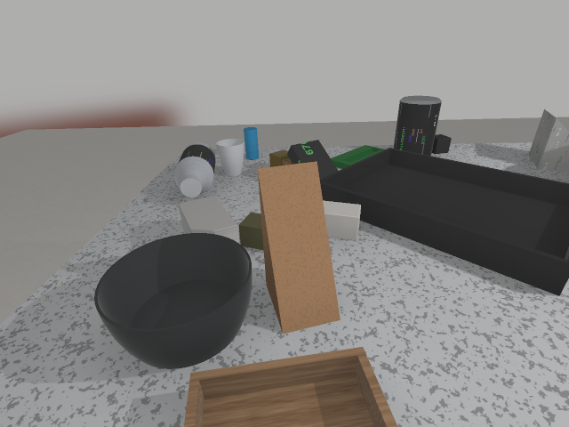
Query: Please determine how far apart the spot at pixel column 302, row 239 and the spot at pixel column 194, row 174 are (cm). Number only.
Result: 26
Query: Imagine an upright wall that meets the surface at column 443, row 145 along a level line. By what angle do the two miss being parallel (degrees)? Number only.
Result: 0
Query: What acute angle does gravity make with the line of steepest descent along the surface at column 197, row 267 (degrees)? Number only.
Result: 16
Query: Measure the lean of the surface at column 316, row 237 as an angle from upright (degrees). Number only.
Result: 27
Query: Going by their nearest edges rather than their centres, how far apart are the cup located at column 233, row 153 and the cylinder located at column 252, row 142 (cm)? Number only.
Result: 5
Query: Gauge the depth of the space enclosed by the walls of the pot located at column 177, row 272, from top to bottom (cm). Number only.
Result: 5
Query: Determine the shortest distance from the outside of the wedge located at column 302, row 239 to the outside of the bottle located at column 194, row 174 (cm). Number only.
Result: 21
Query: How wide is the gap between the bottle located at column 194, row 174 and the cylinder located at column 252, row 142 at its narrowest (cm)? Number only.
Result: 8
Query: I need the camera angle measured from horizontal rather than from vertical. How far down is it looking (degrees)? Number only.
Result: 28
